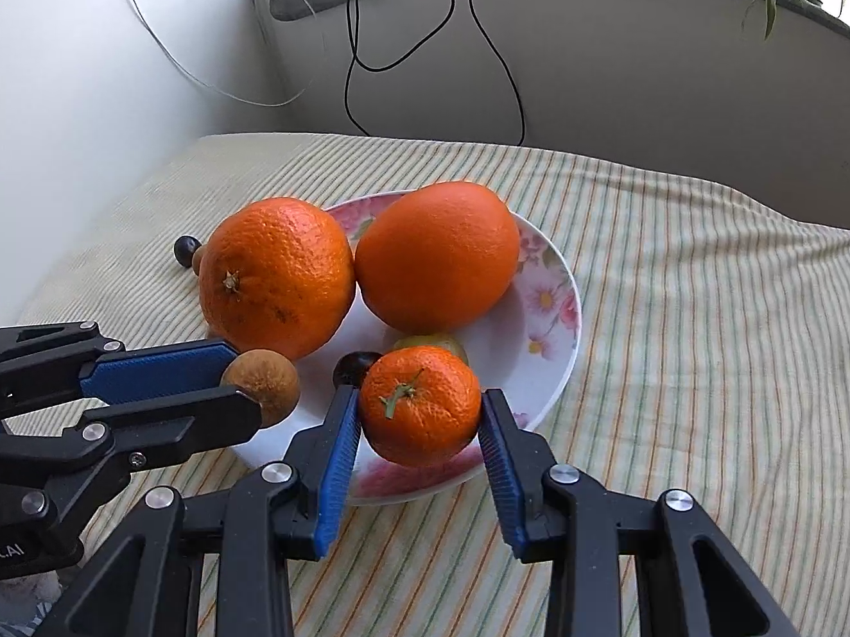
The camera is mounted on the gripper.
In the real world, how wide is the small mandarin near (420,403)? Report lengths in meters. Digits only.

0.04

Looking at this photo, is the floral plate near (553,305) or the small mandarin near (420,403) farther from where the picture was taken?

floral plate

